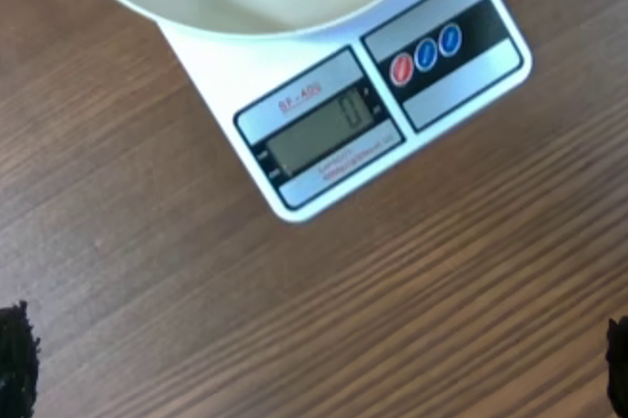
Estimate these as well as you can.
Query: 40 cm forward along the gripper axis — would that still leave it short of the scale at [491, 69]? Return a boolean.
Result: false
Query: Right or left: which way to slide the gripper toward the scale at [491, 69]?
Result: right
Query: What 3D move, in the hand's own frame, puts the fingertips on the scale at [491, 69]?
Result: right: 7.8 cm, down: 4.0 cm, forward: 22.4 cm
